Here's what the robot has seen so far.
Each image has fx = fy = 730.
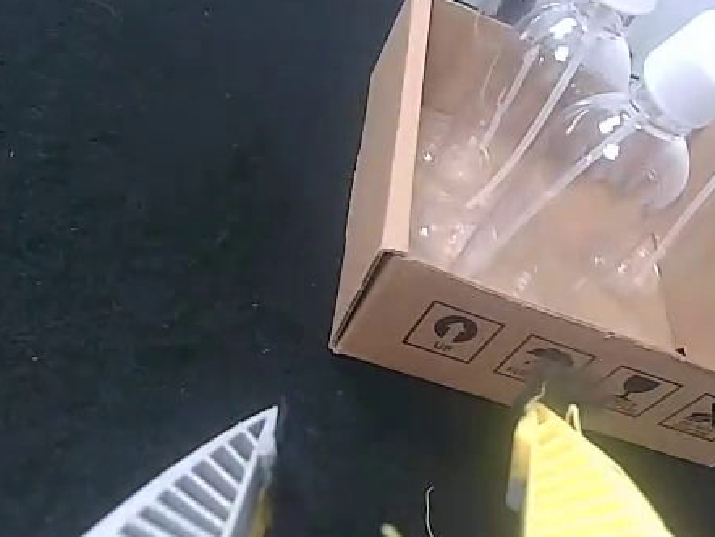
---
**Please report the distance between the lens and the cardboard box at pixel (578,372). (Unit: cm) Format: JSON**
{"estimate_cm": 22.3}

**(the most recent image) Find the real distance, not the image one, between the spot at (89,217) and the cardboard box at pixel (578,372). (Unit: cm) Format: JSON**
{"estimate_cm": 15.9}

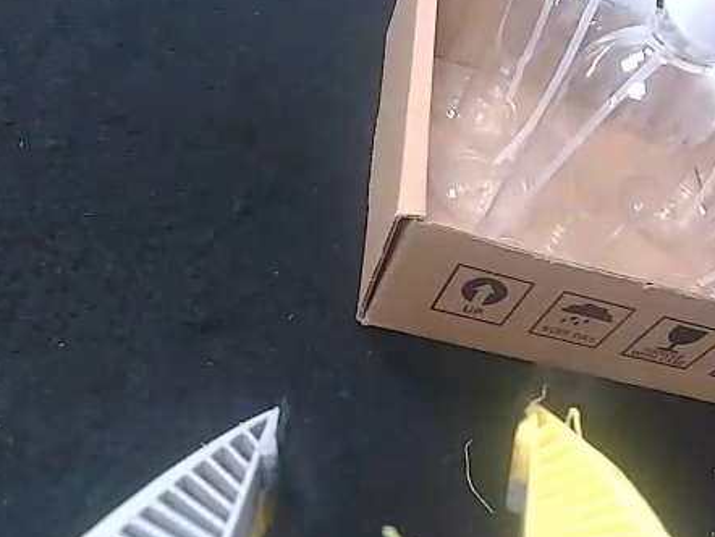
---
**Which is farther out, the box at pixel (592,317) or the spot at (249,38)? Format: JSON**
{"estimate": "spot at (249,38)"}

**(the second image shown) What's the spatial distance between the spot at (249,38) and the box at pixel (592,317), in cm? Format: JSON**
{"estimate_cm": 17.6}

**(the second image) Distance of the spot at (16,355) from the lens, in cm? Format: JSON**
{"estimate_cm": 19.5}

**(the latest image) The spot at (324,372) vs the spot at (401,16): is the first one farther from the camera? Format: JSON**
{"estimate": false}

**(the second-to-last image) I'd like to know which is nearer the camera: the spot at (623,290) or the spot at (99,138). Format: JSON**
{"estimate": "spot at (99,138)"}

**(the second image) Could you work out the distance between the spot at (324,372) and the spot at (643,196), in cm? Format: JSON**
{"estimate_cm": 16.0}

